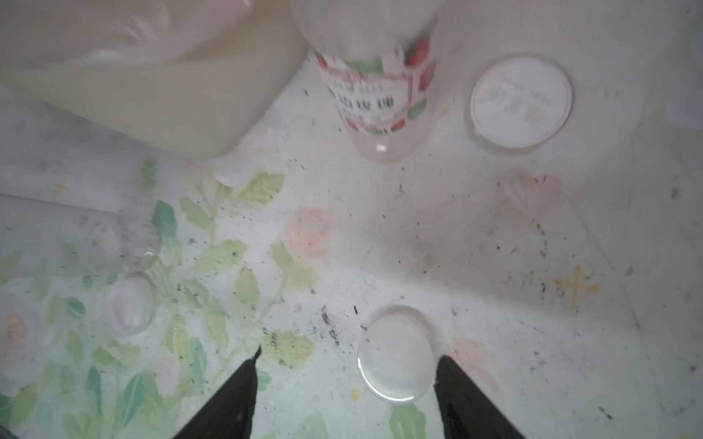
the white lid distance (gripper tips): 0.201 m
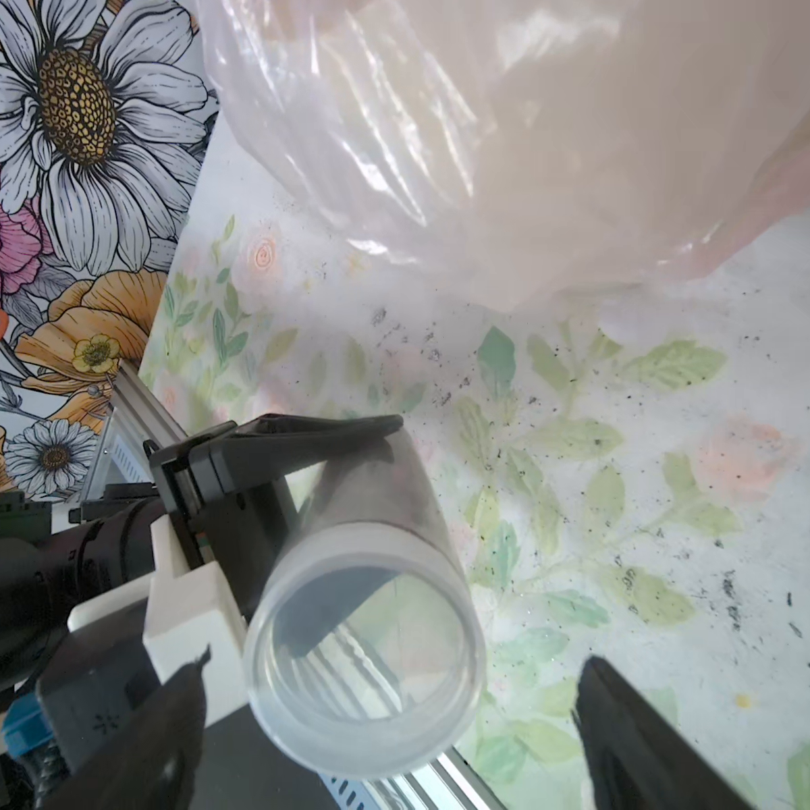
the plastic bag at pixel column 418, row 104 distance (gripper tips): 0.112 m
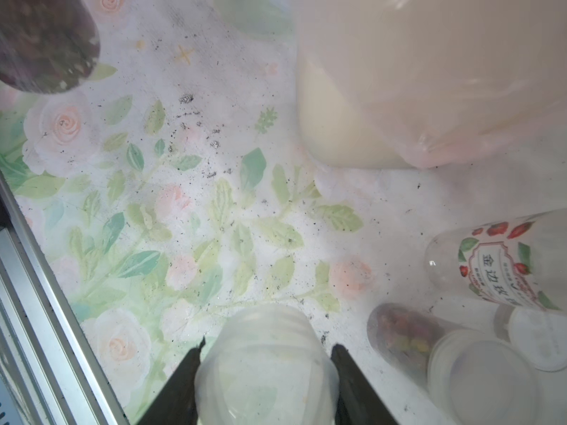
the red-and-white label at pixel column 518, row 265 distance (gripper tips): 0.181 m
